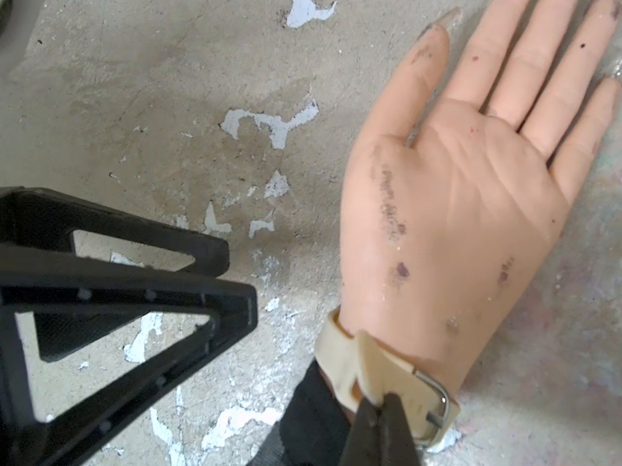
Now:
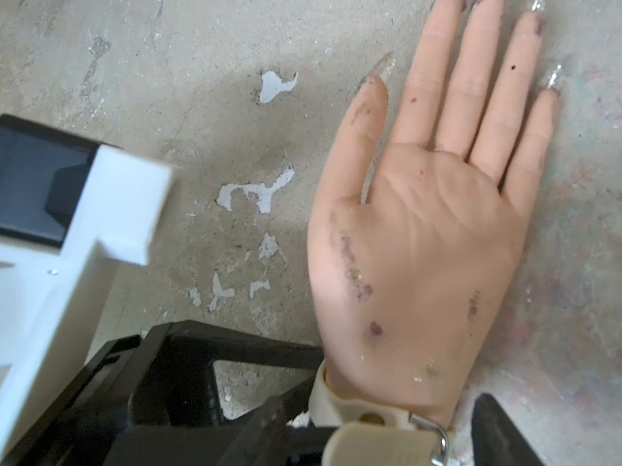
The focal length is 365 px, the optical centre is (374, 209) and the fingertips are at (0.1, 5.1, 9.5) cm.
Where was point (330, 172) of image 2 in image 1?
[382, 106]
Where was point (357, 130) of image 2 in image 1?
[416, 72]
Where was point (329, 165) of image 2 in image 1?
[382, 99]
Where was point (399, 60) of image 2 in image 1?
[464, 16]
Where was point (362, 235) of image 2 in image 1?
[404, 174]
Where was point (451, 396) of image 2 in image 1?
[465, 360]
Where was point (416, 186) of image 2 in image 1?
[465, 142]
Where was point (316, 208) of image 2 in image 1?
[360, 140]
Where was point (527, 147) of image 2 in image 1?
[584, 130]
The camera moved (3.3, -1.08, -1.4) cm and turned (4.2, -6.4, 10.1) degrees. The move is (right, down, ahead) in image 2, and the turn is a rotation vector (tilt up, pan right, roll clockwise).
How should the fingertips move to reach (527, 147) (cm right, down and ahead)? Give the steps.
In image 1: (584, 130)
Lens distortion: small
Corrected for the turn = (584, 130) rotated by (-4.2, 6.4, -10.1) degrees = (621, 112)
Shift in x = 621 - 527 = 94 px
Pixels from centre = 621 - 374 = 247 px
Depth = (focal length * move right - pixels from centre * move ahead) / shift = (365 * 3.3 - 247 * (-1.4)) / 94 = (1204.5 - (-345.8)) / 94 = 1550.3 / 94 = 16.5 cm
Right of the camera: about 6.9 cm
Down from the camera: about -2.6 cm
From the fingertips = (right, down, depth) - fingertips = (6.9, -2.6, 16.5) - (0.1, 5.1, 9.5) = (6.8, -7.7, 7.0) cm
Between the fingers? no
